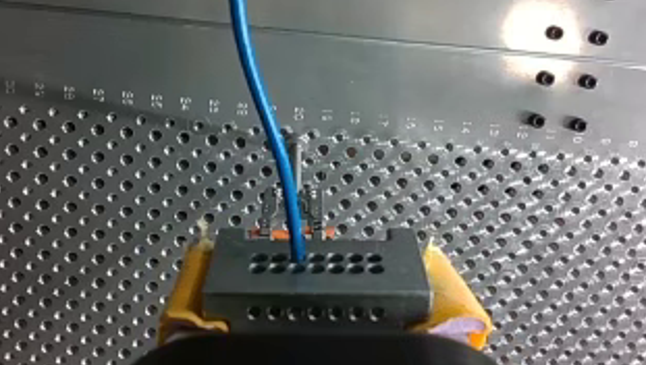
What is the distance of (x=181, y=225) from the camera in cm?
46.2

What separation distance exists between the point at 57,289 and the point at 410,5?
0.335 metres

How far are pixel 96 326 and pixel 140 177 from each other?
0.428 feet

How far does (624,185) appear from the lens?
0.465 meters

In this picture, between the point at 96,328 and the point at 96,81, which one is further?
the point at 96,328

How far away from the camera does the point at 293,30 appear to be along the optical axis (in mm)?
423

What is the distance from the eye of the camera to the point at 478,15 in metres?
0.423

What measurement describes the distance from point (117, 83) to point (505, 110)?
10.70 inches

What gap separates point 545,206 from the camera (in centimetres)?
46.9

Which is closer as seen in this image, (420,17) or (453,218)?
(420,17)

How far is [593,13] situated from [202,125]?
0.908 ft

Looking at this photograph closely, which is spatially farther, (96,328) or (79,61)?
(96,328)

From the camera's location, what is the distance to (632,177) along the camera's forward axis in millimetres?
463

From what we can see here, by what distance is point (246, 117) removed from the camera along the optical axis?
1.440ft

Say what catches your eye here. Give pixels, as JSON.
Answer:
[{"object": "connector", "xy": [316, 278]}, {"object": "blue cable", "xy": [254, 88]}]

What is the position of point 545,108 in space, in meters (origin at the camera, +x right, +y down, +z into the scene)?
(0.156, -0.052, 0.445)

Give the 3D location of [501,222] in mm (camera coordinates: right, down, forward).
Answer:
(133, 30, 471)

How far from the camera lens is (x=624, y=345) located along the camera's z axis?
0.507 metres
